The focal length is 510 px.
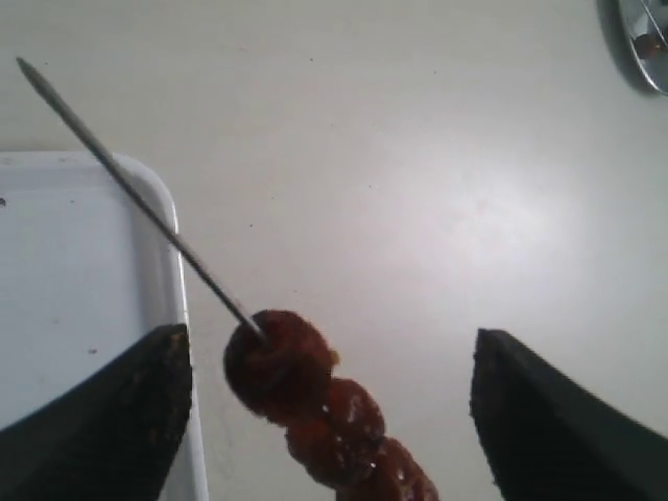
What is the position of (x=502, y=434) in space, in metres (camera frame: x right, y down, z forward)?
(0.034, 0.041, 0.103)

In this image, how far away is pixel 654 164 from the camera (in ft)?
1.89

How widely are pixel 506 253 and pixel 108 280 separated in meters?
0.30

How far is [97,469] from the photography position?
0.07 m

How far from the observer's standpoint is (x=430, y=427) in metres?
0.36

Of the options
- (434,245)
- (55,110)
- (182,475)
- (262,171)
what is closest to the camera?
(55,110)

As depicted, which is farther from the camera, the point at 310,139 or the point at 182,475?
the point at 310,139

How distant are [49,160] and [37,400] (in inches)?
4.01

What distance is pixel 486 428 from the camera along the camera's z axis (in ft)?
0.36

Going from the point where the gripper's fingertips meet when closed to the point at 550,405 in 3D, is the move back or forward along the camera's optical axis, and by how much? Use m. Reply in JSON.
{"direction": "back", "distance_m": 0.035}

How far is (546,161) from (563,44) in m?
0.11

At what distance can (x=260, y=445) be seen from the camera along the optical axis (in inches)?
11.17

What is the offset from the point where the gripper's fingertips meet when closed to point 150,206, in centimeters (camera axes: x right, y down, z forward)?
(-8.8, -4.2, 12.6)

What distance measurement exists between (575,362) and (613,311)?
8.1 cm

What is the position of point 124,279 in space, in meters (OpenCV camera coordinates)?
(-0.097, 0.025, 0.242)

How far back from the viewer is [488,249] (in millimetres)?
404

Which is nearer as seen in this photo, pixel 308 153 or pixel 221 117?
pixel 221 117

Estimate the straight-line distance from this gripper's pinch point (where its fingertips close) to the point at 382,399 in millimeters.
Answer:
233

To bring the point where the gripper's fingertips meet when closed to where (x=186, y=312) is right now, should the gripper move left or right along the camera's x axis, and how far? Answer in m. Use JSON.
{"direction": "left", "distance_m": 0.073}

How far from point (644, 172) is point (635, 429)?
571 millimetres

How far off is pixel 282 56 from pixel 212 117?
59 mm

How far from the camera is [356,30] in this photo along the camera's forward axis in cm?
32.9

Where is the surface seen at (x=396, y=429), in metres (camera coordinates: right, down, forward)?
(0.043, 0.134, 0.343)

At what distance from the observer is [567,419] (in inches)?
3.15

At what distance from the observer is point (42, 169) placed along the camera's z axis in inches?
8.61

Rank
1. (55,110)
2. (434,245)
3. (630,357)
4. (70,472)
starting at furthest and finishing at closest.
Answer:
(630,357) > (434,245) > (55,110) > (70,472)
